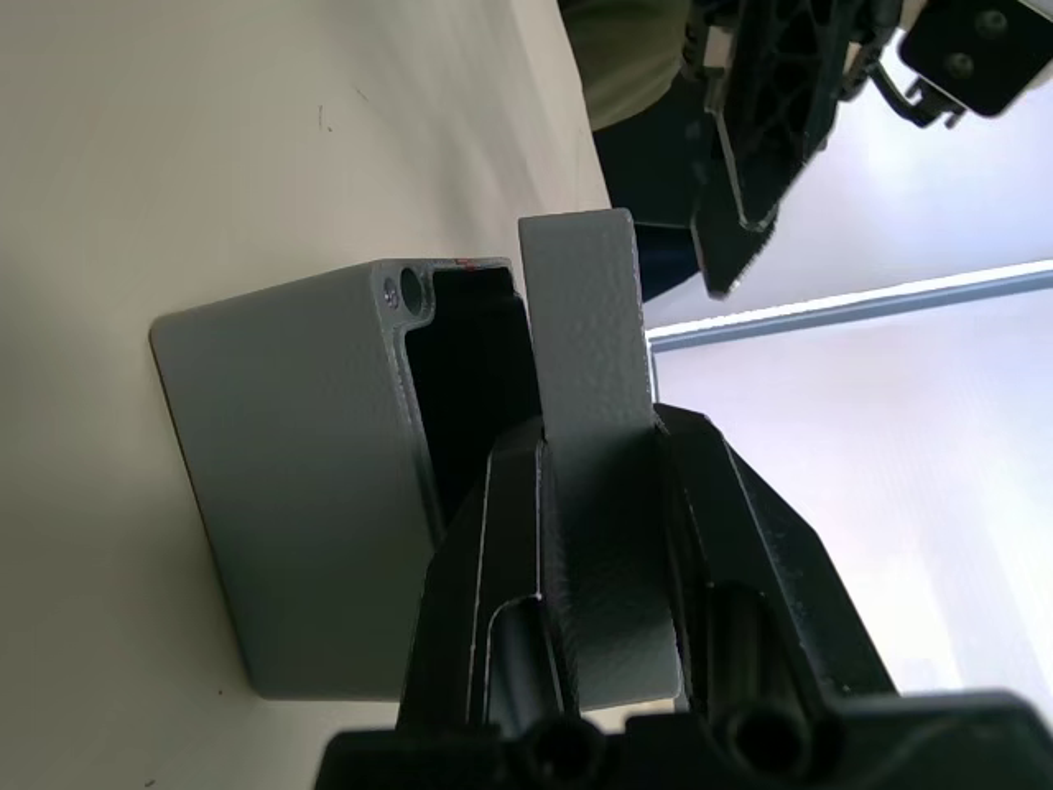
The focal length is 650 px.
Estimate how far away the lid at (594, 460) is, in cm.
9.4
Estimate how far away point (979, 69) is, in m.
0.193
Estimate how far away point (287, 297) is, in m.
0.099
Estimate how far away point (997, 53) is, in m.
0.189
